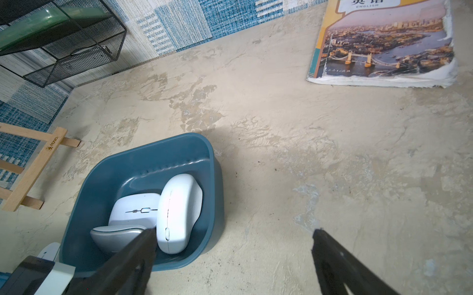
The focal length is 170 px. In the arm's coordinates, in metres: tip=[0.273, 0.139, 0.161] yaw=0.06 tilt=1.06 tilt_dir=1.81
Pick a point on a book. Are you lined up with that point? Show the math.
Book: pixel (385, 42)
Where the gripper would land if lowered straight down: (270, 251)
Error right in the picture ≈ 0.229 m
Error up in the picture ≈ 0.283 m
Picture right, in the arm's axes = (cos(yaw), sin(yaw)) = (cos(0.06), sin(0.06)) = (0.998, 0.060)
Picture up, in the arm's axes = (-sin(yaw), cos(yaw)) = (-0.060, 0.998)
Move = error right * picture right + error up * picture up = 0.229 * (0.998, 0.060) + 0.283 * (-0.060, 0.998) = (0.212, 0.296) m
New position = tip + move = (0.273, 0.139) + (0.212, 0.296) = (0.485, 0.435) m
Distance to move = sqrt(0.212^2 + 0.296^2) = 0.364 m
Lined up (within 0.02 m)? 0.364 >= 0.02, so no
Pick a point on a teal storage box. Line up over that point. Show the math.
Teal storage box: pixel (138, 170)
Where the gripper would land if lowered straight down: (270, 251)
Error right in the picture ≈ -0.243 m
Error up in the picture ≈ 0.130 m
Picture right, in the arm's axes = (cos(yaw), sin(yaw)) = (cos(0.06), sin(0.06)) = (0.998, 0.060)
Picture up, in the arm's axes = (-sin(yaw), cos(yaw)) = (-0.060, 0.998)
Move = error right * picture right + error up * picture up = -0.243 * (0.998, 0.060) + 0.130 * (-0.060, 0.998) = (-0.250, 0.115) m
New position = tip + move = (0.273, 0.139) + (-0.250, 0.115) = (0.023, 0.254) m
Distance to move = sqrt((-0.250)^2 + 0.115^2) = 0.275 m
Lined up before the move (within 0.02 m)? 0.275 >= 0.02, so no
